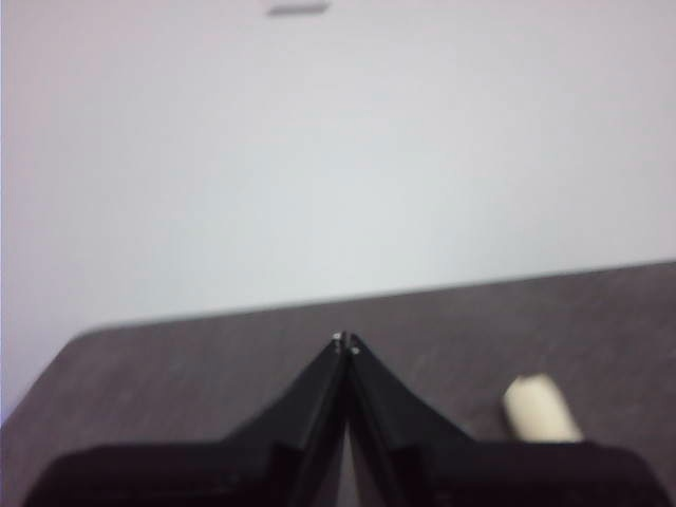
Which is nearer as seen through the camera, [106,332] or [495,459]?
[495,459]

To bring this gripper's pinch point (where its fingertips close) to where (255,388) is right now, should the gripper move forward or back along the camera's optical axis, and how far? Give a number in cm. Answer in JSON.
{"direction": "forward", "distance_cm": 46.8}

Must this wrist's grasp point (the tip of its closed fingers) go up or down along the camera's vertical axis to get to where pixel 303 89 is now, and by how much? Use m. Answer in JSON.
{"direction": "up", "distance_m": 0.264}

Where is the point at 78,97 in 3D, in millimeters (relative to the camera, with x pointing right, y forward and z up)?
(-362, 654, 212)

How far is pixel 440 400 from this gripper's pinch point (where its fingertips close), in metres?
0.46

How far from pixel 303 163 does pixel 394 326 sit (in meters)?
0.28

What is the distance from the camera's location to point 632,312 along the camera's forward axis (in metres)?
0.72

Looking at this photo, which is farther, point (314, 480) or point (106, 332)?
point (106, 332)

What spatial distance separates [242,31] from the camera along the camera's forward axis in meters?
0.66

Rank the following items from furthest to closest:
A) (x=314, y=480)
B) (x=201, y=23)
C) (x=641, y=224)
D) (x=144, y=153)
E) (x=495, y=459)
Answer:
(x=641, y=224) > (x=144, y=153) > (x=201, y=23) > (x=314, y=480) > (x=495, y=459)

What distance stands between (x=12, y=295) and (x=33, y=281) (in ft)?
0.13

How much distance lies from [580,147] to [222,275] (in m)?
0.61

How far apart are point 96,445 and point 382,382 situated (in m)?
0.53

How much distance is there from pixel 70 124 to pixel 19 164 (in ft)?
0.30

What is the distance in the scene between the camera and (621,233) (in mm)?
847

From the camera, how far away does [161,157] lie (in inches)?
27.28

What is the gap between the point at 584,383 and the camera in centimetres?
56.9

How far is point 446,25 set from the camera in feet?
2.27

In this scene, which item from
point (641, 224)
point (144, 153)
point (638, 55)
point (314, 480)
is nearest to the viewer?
point (314, 480)

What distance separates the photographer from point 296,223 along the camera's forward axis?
2.470ft

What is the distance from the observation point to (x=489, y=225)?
80.2cm

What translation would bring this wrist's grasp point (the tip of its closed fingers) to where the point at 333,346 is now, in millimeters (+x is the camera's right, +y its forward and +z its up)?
(-3, -11, 3)

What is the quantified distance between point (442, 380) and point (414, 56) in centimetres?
45.6

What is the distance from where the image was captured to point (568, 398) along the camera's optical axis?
546 millimetres

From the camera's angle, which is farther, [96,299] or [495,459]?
[96,299]

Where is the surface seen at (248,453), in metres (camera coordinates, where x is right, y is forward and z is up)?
(-0.011, 0.057, -0.024)

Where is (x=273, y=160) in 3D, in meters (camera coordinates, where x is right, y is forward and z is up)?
(-0.109, 0.716, 0.141)
